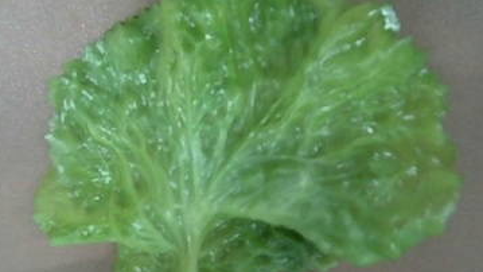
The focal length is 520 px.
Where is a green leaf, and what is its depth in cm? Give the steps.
Location: (248, 129)
Opposite edges: (96, 42), (322, 269)
Size in the image = √((322 - 96)² + (269 - 42)²) = 320 px
True size ≈ 10.6 cm
Depth = focal length · true size / size in the image = 520 · 10.6 / 320 = 17.2 cm
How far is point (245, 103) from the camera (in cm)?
15.7
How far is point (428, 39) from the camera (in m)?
0.168
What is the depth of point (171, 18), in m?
0.153
